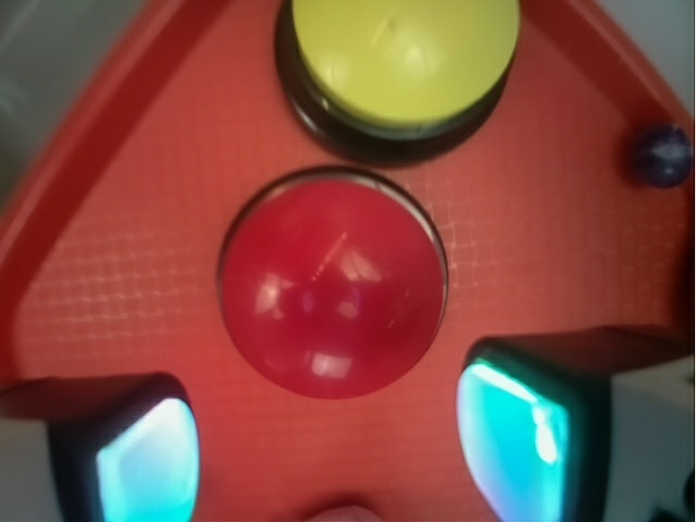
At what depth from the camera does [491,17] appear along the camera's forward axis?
10.0 cm

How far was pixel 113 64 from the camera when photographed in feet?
0.373

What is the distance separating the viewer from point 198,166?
13.6 centimetres

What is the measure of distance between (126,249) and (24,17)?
151 millimetres

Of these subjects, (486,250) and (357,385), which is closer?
(357,385)

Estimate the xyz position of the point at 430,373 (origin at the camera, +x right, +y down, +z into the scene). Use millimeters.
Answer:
(41, 44, 146)

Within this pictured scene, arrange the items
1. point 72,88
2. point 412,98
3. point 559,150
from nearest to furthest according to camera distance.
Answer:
point 412,98
point 559,150
point 72,88

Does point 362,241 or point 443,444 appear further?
point 443,444

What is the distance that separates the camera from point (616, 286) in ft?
0.467

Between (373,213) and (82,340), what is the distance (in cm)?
13.1

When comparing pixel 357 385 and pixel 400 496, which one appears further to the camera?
pixel 400 496

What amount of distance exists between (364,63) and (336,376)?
3.72 inches

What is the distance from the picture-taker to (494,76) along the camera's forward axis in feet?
0.335

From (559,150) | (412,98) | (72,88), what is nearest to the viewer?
(412,98)

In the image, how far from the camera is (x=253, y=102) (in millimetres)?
134

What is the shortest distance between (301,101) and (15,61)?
174 millimetres

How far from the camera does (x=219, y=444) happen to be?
0.490ft

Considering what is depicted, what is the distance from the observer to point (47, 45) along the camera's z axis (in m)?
0.166

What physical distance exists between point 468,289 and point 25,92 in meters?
0.238

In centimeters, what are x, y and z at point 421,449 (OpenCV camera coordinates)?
(3.8, 7.8, 14.9)

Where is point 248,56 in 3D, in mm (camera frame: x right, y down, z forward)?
(-31, -79, 132)

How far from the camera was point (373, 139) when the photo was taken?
0.378 feet

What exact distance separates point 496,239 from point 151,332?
0.471ft
